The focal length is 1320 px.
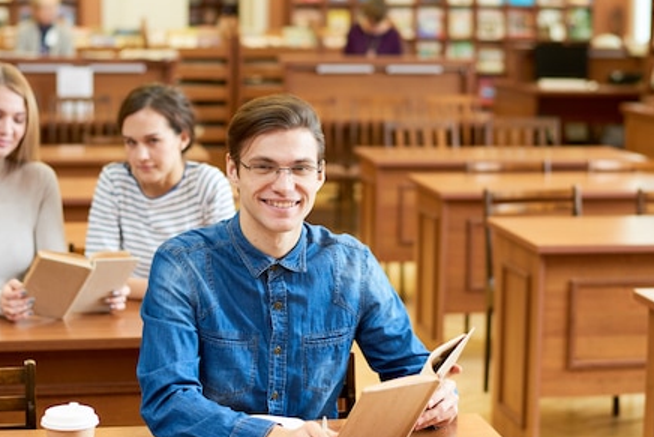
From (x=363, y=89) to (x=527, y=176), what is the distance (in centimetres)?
444

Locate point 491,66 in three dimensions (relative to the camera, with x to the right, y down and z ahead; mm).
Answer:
(1845, -1702, 14880)

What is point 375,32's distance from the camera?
1107 cm

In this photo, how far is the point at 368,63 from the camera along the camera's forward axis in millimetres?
10513

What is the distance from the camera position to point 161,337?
7.25 ft

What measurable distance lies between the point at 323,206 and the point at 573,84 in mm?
4052

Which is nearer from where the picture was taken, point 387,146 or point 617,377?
point 617,377

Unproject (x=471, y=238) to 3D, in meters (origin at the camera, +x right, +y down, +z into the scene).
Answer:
(0.63, 0.08, 5.76)

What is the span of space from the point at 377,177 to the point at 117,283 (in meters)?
3.92

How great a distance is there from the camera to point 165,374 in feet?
7.17

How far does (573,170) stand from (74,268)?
4265 mm

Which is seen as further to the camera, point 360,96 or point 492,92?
point 492,92

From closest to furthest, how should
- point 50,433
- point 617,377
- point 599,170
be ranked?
point 50,433 → point 617,377 → point 599,170

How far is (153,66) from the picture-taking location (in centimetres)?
948

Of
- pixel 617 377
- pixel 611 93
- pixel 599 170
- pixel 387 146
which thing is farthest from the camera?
pixel 611 93

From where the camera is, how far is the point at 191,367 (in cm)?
222

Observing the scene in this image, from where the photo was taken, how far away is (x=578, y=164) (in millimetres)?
6880

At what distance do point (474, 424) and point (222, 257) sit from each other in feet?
1.81

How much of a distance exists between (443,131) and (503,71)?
696 centimetres

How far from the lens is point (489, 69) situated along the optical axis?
14.8m

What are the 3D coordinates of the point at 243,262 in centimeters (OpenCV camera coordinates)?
(-14, 7, 227)

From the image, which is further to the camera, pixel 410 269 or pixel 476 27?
pixel 476 27

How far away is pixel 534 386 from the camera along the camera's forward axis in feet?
14.5
